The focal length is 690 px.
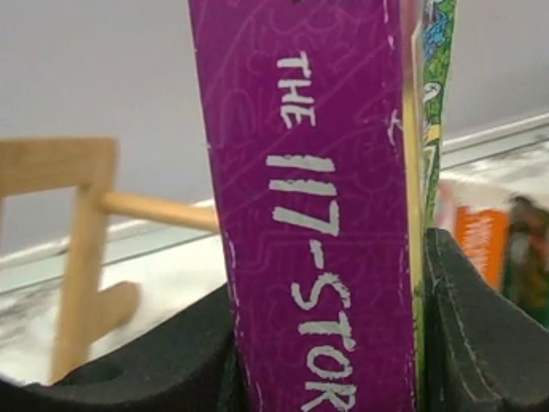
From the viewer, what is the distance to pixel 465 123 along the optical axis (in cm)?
65.2

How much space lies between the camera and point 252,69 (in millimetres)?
77

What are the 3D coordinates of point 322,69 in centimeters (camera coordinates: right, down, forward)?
(0.5, -1.5, 7.6)

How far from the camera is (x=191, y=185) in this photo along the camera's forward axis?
612 mm

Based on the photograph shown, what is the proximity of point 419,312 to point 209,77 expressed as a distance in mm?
40

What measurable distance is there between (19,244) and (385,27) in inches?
22.53

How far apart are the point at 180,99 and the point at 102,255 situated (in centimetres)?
13.2

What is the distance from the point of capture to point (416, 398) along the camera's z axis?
9.2 cm

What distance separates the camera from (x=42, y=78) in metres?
0.489

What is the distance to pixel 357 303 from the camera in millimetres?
86

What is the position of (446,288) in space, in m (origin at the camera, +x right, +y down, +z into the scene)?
(0.026, 0.013, 0.103)

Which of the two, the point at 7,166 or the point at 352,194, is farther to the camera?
the point at 7,166

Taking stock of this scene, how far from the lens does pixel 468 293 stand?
100 millimetres

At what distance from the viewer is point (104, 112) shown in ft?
1.723

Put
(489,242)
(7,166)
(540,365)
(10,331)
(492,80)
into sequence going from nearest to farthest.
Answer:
(540,365), (489,242), (7,166), (10,331), (492,80)

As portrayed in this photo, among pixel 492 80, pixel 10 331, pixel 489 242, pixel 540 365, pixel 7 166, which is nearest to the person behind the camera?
pixel 540 365

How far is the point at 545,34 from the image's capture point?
23.33 inches

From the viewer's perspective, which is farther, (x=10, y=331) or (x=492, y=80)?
(x=492, y=80)

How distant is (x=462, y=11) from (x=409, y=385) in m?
0.511

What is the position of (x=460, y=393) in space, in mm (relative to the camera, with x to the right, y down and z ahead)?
(17, 17, 62)

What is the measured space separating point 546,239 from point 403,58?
263mm

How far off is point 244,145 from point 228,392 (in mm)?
27
